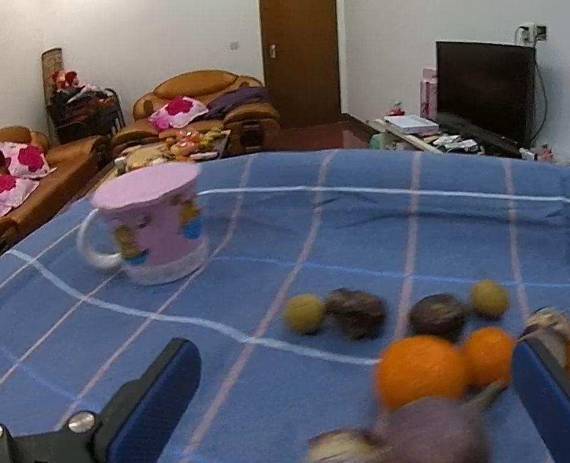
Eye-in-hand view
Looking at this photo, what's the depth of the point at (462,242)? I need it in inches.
11.6 in or so.
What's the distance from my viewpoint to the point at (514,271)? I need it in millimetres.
It's 262 mm away.
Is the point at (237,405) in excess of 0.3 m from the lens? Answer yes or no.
No
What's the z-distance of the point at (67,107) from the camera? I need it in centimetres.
That's 335.6 cm.
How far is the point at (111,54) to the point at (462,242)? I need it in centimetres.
Roughly 449.4 cm in a straight line.
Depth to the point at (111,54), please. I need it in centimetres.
I'd estimate 364.5 cm.
